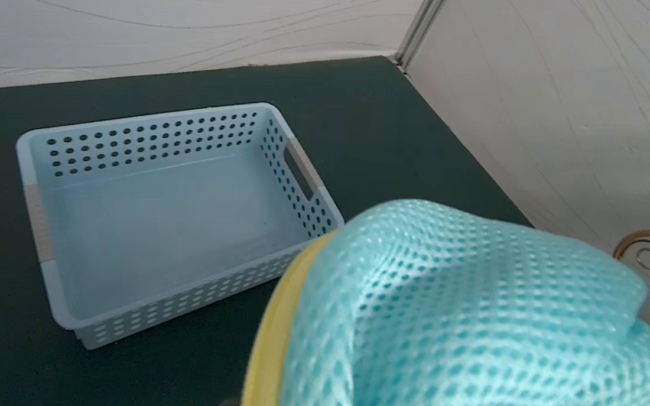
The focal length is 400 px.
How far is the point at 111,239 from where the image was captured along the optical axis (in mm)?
427

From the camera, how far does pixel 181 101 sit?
0.607 meters

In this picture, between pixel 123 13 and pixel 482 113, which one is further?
pixel 482 113

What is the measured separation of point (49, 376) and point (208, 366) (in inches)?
5.45

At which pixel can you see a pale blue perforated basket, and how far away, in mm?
(161, 203), 478 mm

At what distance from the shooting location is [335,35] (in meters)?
0.865

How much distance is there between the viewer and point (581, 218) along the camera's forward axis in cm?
67.9

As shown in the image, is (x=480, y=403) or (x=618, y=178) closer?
(x=480, y=403)

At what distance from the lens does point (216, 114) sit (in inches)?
20.14

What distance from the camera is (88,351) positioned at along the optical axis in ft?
1.220

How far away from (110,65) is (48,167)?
26.7 centimetres

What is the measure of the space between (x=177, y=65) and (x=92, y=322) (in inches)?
19.25

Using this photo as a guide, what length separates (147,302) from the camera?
36.4 centimetres

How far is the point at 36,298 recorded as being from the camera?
1.224 ft

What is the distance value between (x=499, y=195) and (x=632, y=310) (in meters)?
0.779

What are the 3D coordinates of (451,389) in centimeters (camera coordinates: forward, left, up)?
(7.6, -2.4, -3.3)

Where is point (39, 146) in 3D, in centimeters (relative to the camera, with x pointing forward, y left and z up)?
(40.5, 29.2, 5.5)

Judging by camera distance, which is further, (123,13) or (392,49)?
(392,49)
